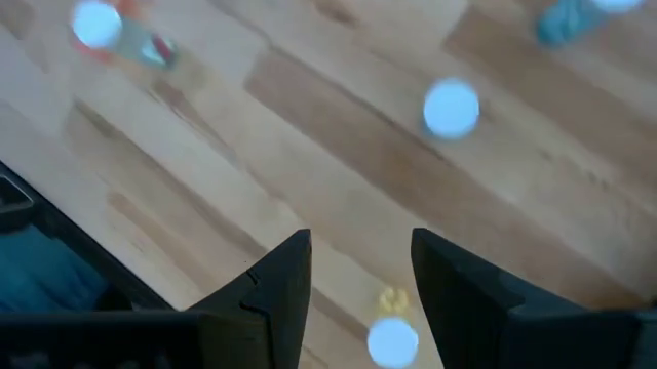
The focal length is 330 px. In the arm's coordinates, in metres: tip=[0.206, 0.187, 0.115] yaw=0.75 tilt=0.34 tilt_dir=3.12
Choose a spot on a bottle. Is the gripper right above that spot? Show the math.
Bottle: pixel (573, 15)
Going straight down, the gripper lands at: (394, 189)
Offset right in the picture: about 0.097 m
Offset up in the picture: about 0.105 m
Picture right, in the arm's axes = (cos(yaw), sin(yaw)) = (cos(0.75), sin(0.75)) = (0.732, 0.682)
Picture up, in the arm's axes = (-sin(yaw), cos(yaw)) = (-0.682, 0.732)
Move = offset right * picture right + offset up * picture up = 0.097 * (0.732, 0.682) + 0.105 * (-0.682, 0.732) = (-0.001, 0.143) m
Target = tip + move = (0.206, 0.187) + (-0.001, 0.143) = (0.205, 0.330) m
Distance to move = sqrt((-0.001)^2 + 0.143^2) = 0.143 m
Lined up (within 0.02 m)? 0.143 >= 0.02, so no
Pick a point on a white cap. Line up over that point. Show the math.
White cap: pixel (393, 339)
Going straight down, the gripper lands at: (394, 189)
Offset right in the picture: about 0.006 m
Offset up in the picture: about -0.080 m
Picture right, in the arm's axes = (cos(yaw), sin(yaw)) = (cos(0.75), sin(0.75)) = (0.732, 0.682)
Picture up, in the arm's axes = (-sin(yaw), cos(yaw)) = (-0.682, 0.732)
Move = offset right * picture right + offset up * picture up = 0.006 * (0.732, 0.682) + (-0.080) * (-0.682, 0.732) = (0.059, -0.054) m
Target = tip + move = (0.206, 0.187) + (0.059, -0.054) = (0.265, 0.133) m
Distance to move = sqrt(0.059^2 + (-0.054)^2) = 0.080 m
Lined up before moving (within 0.02 m)? 0.080 >= 0.02, so no
